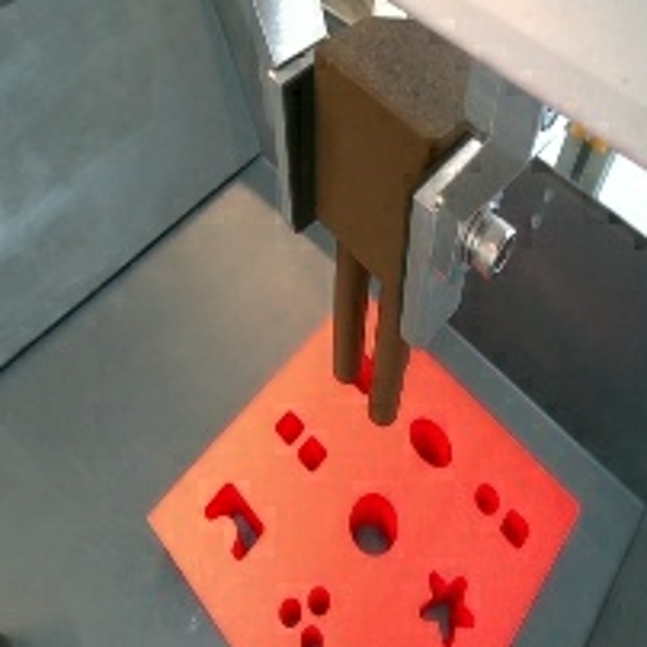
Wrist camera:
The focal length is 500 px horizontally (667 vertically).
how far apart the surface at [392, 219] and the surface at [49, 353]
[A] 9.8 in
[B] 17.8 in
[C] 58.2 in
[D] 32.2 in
B
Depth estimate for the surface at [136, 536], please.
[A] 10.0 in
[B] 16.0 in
B
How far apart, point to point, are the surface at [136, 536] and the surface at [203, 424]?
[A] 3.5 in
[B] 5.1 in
A
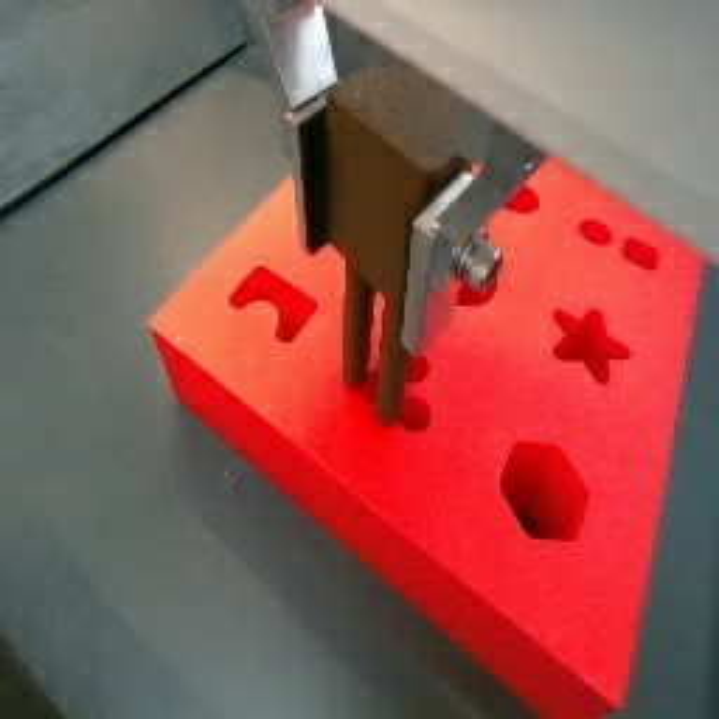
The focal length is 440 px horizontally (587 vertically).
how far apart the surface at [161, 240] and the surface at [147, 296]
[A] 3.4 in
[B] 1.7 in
B
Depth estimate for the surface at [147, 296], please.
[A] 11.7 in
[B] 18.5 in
A
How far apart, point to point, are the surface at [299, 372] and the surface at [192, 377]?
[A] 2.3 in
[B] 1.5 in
A
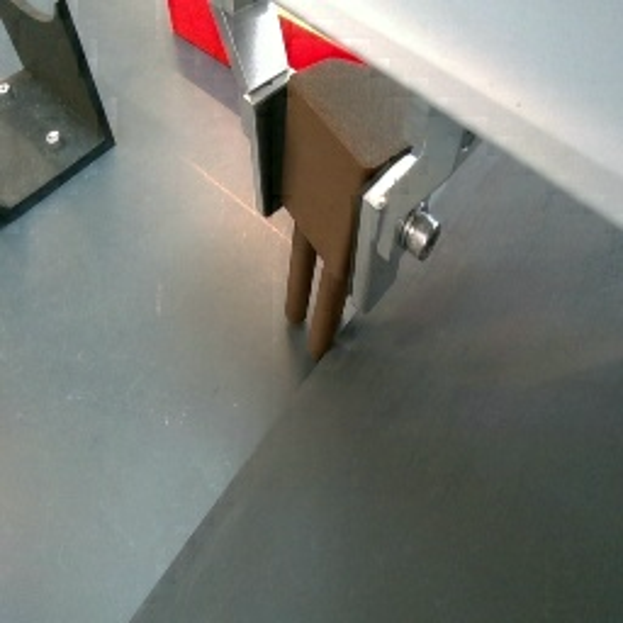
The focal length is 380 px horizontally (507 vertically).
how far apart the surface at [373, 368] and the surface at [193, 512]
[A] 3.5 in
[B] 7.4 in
A
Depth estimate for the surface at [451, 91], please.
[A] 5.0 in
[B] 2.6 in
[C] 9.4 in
B
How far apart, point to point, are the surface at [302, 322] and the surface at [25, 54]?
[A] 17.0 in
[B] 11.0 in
B
